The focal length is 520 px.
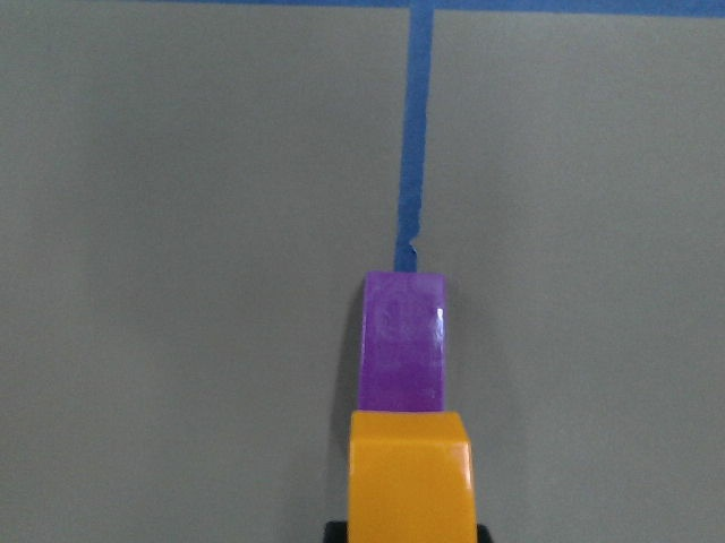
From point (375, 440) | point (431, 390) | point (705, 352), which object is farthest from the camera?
point (705, 352)

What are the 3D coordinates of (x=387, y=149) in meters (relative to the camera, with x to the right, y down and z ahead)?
(0.010, -0.051, 0.223)

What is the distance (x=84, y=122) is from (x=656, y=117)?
0.244 meters

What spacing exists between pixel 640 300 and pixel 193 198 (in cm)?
19.5

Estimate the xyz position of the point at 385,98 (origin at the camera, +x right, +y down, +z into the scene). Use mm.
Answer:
(9, -73, 223)

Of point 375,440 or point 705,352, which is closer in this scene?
point 375,440

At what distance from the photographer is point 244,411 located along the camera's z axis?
22.7 cm

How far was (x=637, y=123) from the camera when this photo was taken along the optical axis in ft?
0.713

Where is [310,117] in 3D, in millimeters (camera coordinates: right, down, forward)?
(-23, -66, 225)

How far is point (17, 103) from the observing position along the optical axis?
231 millimetres

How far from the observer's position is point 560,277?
0.220 meters

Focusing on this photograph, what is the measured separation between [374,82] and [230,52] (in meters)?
0.064

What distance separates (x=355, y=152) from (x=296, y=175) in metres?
0.027

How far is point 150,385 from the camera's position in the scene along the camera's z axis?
9.04 inches

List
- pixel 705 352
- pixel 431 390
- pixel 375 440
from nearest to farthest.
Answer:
1. pixel 375 440
2. pixel 431 390
3. pixel 705 352

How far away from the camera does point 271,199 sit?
0.742 feet

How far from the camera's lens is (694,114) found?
21.6 centimetres

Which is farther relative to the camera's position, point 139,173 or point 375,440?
point 139,173

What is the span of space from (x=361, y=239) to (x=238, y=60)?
0.094m

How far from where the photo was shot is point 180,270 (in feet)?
0.749

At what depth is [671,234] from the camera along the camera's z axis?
21.7 cm

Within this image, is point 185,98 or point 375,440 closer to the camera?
point 375,440

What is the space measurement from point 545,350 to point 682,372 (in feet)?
0.187
